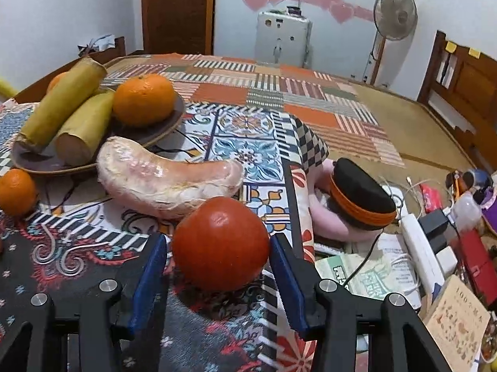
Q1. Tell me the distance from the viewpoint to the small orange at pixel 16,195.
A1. 13.4 centimeters.

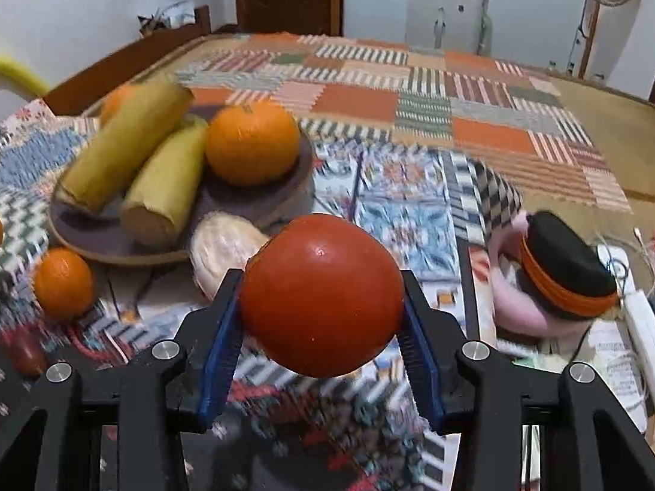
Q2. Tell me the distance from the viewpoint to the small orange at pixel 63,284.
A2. 14.9 centimeters.

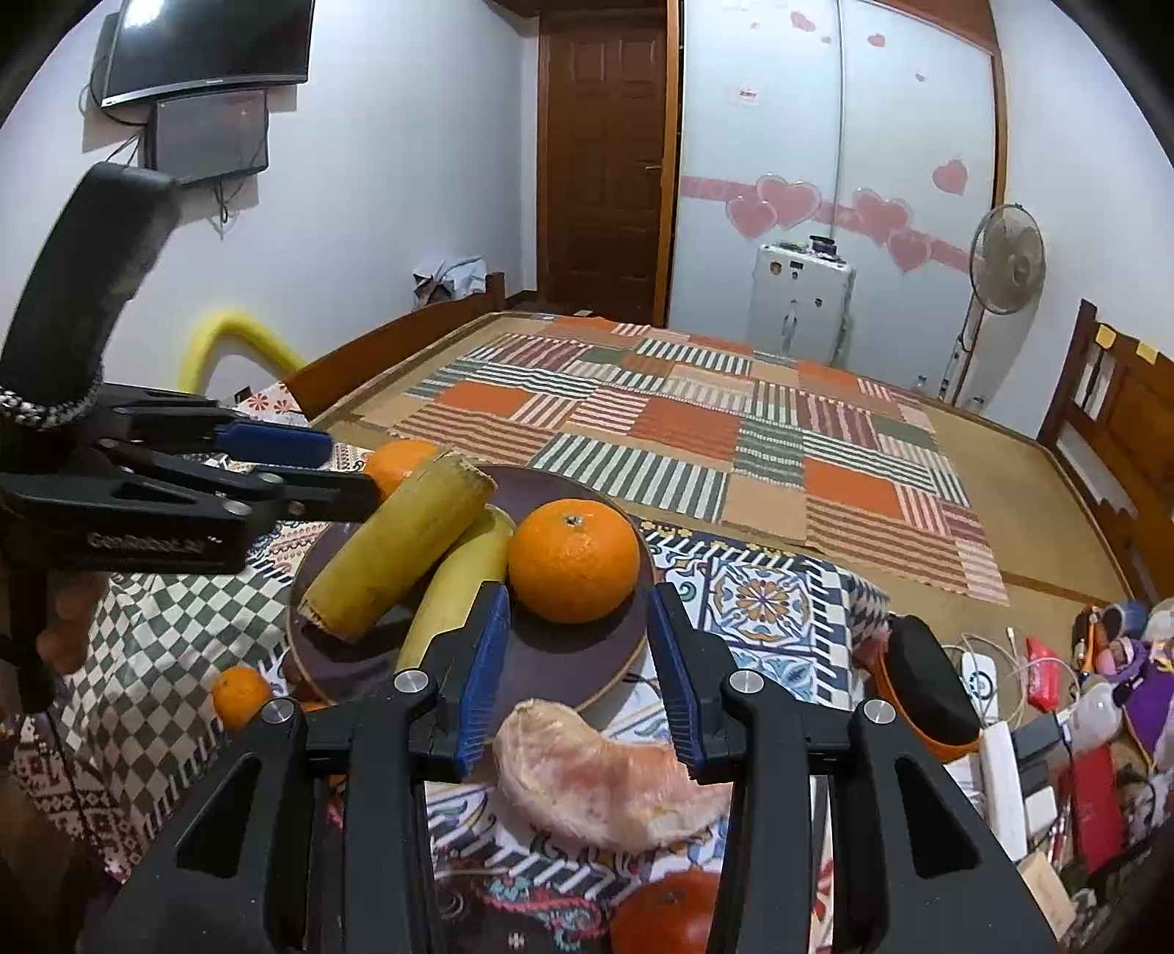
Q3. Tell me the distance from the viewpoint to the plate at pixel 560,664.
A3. 19.6 centimeters.

